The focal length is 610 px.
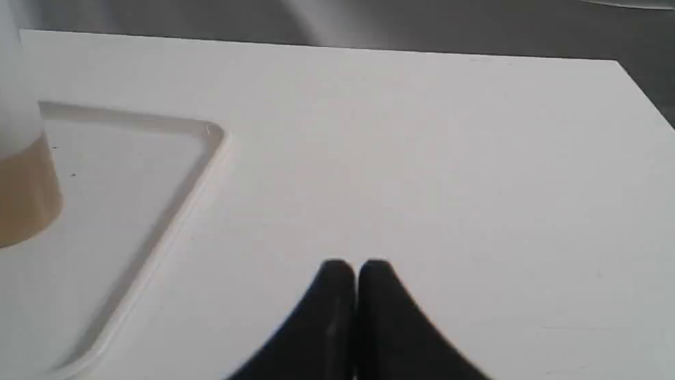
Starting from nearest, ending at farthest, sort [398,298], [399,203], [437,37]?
[398,298] → [399,203] → [437,37]

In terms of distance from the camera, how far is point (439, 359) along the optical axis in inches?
3.11

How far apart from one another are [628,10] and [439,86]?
0.34 metres

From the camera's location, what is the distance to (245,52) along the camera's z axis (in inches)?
22.72

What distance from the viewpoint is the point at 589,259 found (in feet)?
1.18

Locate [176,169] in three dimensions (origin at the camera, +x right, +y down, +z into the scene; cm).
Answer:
(-11.0, -1.4, 42.0)

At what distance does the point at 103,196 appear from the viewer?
0.39 m

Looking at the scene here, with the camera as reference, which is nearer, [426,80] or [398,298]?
[398,298]

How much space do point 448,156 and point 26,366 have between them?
0.29 meters

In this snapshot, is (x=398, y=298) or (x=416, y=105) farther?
(x=416, y=105)

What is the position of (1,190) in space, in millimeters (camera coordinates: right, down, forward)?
(-179, 0, 332)

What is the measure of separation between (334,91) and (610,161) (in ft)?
0.74

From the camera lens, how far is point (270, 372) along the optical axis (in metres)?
0.07

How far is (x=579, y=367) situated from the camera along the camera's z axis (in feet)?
0.97

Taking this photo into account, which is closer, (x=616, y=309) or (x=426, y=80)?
(x=616, y=309)

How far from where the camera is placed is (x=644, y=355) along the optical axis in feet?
0.99

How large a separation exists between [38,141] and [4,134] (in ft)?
0.07

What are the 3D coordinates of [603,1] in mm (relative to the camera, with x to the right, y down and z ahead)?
(316, -224, 714)

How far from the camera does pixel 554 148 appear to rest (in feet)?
1.50

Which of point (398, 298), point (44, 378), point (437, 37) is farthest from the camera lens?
point (437, 37)

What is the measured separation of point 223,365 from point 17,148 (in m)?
0.16

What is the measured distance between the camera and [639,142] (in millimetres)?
468

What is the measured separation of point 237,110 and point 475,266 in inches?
9.30
